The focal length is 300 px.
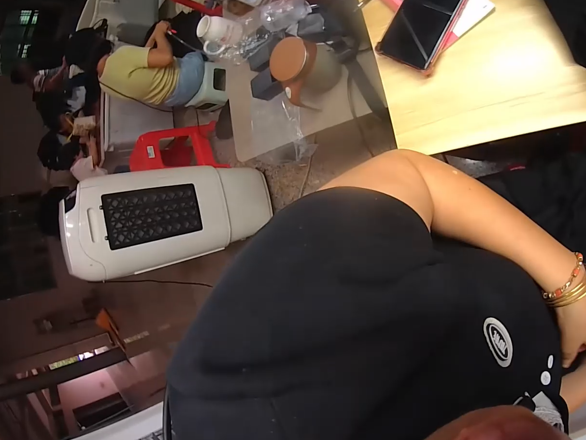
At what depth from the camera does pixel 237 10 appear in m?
0.731

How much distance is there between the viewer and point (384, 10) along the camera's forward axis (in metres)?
0.311

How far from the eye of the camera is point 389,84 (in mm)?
333

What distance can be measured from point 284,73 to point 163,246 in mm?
769

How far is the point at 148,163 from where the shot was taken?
4.618 ft

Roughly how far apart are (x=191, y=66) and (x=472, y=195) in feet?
4.969

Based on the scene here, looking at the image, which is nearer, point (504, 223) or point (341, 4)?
point (504, 223)

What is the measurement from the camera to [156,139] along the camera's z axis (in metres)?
1.451

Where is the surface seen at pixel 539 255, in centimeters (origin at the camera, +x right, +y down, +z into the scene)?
(20.9, 3.5, 18.9)

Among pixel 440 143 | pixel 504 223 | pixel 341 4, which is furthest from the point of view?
pixel 341 4

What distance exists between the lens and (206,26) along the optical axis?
0.688m

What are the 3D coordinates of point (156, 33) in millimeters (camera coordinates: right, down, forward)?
(-752, -915, 1190)

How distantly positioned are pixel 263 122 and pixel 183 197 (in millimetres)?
517

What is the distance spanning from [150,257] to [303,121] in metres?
0.710

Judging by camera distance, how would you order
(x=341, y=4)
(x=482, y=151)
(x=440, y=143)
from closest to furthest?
(x=440, y=143) → (x=341, y=4) → (x=482, y=151)

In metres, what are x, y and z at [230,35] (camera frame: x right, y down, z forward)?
(-0.206, -0.526, 0.735)

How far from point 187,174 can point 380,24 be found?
0.970m

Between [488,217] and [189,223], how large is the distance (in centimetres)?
102.4

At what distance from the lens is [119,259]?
2.848 ft

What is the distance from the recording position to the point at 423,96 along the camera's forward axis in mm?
311

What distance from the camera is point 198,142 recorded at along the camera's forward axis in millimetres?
1620

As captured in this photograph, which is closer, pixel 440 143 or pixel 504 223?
pixel 504 223
